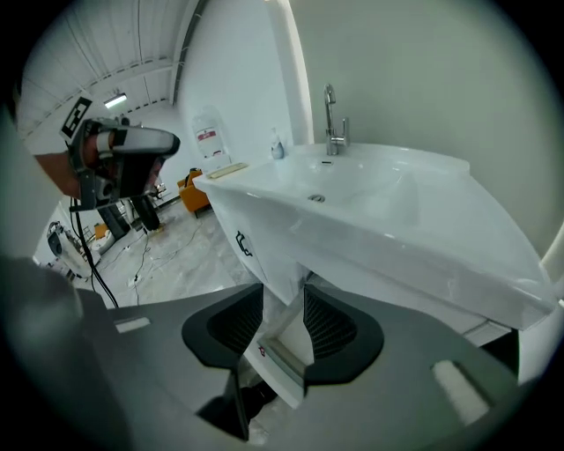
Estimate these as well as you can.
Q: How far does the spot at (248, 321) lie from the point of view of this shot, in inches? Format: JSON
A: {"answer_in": 2.9}
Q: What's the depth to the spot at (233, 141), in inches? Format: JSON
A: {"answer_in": 44.9}
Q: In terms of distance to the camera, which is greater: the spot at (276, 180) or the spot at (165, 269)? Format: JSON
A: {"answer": "spot at (165, 269)"}
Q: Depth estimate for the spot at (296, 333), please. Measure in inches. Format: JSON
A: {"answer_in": 9.8}
